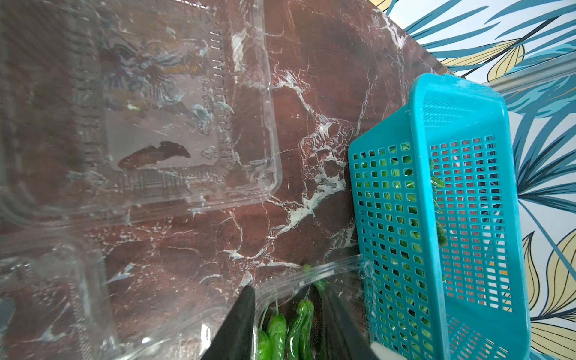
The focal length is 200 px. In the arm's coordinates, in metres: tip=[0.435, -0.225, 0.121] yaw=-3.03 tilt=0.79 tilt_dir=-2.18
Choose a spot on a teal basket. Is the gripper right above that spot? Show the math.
Teal basket: at (463, 318)
Where the gripper would land: (224, 249)
Gap right in the image ≈ 0.364 m
Gap up in the image ≈ -0.135 m
Image right, in the arm's axes = (cos(yaw), sin(yaw)) = (cos(-3.03), sin(-3.03)) = (-0.994, -0.111)
Image up, in the arm's axes = (-sin(yaw), cos(yaw)) = (0.111, -0.994)
Move = gap right × image right + gap up × image up = 0.364 × (-0.994, -0.111) + (-0.135) × (0.111, -0.994) = (-0.377, 0.094) m
Goal = tip + move = (0.435, -0.225) + (-0.377, 0.094) = (0.058, -0.131) m
Distance to move = √((-0.377)² + 0.094²) = 0.389 m
Lined up (within 0.02 m)? 0.389 ≥ 0.02, so no
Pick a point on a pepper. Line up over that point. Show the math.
Pepper: at (277, 324)
Where the gripper would land: (224, 249)
Gap right in the image ≈ 0.048 m
Gap up in the image ≈ -0.068 m
Image right, in the arm's axes = (cos(yaw), sin(yaw)) = (cos(-3.03), sin(-3.03)) = (-0.994, -0.111)
Image up, in the arm's axes = (-sin(yaw), cos(yaw)) = (0.111, -0.994)
Move = gap right × image right + gap up × image up = 0.048 × (-0.994, -0.111) + (-0.068) × (0.111, -0.994) = (-0.055, 0.062) m
Goal = tip + move = (0.435, -0.225) + (-0.055, 0.062) = (0.380, -0.163) m
Distance to move = √((-0.055)² + 0.062²) = 0.083 m
Lined up to begin with (within 0.02 m)? 0.083 ≥ 0.02, so no
